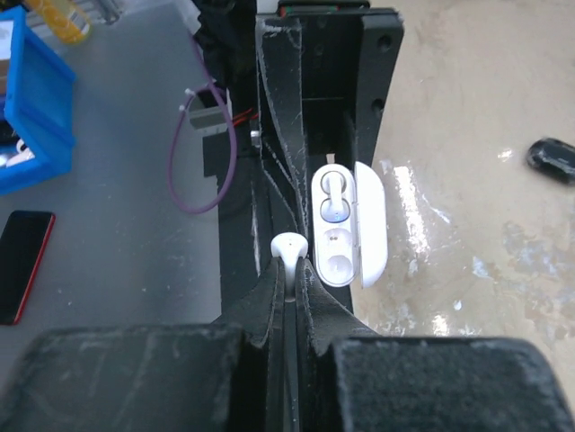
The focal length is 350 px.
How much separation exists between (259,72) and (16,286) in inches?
19.02

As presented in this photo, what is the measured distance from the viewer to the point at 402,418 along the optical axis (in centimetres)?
2.9

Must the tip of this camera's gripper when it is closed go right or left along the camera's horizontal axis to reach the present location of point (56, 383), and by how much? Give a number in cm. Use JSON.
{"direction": "left", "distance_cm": 1.9}

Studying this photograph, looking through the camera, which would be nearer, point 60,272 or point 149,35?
point 60,272

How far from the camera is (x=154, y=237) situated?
0.463 meters

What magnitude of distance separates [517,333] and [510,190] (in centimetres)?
15.7

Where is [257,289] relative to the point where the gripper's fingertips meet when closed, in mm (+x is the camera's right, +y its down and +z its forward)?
(-10, 2, -46)

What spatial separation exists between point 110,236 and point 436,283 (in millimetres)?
416

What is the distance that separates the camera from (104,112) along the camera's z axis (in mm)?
562

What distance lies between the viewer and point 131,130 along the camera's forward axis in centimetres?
53.6

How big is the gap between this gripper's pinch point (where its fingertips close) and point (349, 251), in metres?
0.049

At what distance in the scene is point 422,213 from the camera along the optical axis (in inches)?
16.12

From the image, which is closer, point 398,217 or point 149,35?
point 398,217

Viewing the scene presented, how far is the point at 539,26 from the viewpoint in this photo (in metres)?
0.468

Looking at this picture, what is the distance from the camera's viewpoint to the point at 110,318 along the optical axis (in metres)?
0.435

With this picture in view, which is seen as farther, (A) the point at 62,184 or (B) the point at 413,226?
(A) the point at 62,184

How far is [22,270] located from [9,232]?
70 mm

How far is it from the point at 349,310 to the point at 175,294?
0.209 meters

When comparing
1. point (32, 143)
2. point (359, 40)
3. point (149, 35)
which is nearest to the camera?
point (359, 40)

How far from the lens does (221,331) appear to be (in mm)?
34

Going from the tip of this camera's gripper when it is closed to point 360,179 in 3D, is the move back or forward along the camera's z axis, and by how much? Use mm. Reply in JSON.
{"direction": "forward", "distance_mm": 29}

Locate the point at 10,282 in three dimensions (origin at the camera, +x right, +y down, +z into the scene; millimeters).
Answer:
(-385, 82, 472)

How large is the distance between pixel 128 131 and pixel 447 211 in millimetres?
468

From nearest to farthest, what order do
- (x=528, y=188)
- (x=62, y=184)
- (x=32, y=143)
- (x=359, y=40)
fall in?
(x=359, y=40)
(x=528, y=188)
(x=32, y=143)
(x=62, y=184)

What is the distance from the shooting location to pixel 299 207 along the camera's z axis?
199 millimetres

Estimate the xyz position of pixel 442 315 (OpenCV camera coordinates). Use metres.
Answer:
(0.155, 0.098, 0.368)

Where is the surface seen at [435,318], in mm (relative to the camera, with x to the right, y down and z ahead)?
(147, 101, 368)
